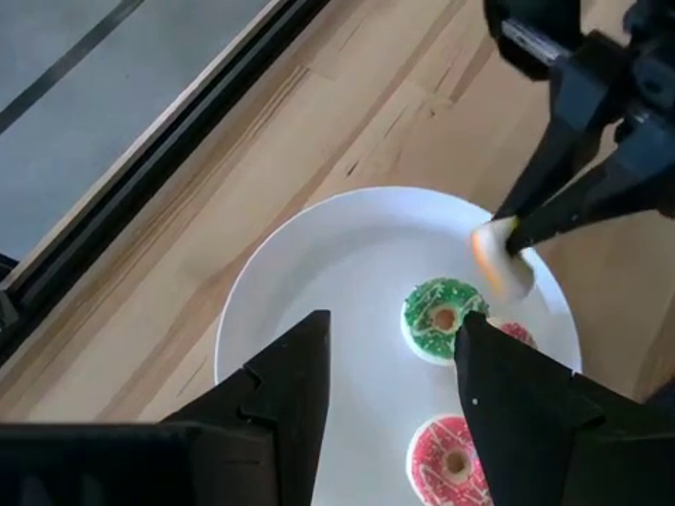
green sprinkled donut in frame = yes
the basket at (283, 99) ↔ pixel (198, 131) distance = not in frame
